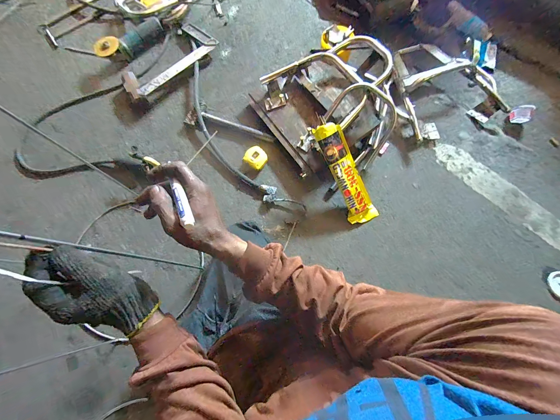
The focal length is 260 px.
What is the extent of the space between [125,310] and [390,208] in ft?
2.434

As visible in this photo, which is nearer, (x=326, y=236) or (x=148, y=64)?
(x=326, y=236)

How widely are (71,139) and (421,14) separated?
4.715 feet

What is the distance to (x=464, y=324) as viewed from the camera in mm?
214

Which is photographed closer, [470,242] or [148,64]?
[470,242]

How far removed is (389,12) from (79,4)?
1.283 meters

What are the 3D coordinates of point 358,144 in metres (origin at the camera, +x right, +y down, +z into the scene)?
(0.265, -0.222, 0.867)

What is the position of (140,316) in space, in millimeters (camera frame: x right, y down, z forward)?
(-169, 129, 311)

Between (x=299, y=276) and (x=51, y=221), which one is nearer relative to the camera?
(x=299, y=276)

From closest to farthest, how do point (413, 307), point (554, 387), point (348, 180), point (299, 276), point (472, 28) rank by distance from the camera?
point (554, 387) → point (413, 307) → point (299, 276) → point (348, 180) → point (472, 28)

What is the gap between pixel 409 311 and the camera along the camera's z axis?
0.870 ft

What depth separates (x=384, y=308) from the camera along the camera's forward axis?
0.953ft

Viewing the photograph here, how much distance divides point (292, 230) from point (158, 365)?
0.551 m

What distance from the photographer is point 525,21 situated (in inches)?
38.87

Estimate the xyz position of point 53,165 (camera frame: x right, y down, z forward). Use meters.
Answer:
(-0.773, -0.150, 0.874)

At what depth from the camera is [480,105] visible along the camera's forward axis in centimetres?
87.7

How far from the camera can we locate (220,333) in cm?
54.7

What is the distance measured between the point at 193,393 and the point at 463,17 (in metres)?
1.426

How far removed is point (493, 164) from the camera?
84.9 centimetres

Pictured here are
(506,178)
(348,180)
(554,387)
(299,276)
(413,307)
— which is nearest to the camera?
(554,387)

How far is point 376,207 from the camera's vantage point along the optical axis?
2.649 ft

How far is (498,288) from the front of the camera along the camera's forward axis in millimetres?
738

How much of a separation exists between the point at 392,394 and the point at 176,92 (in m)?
1.050
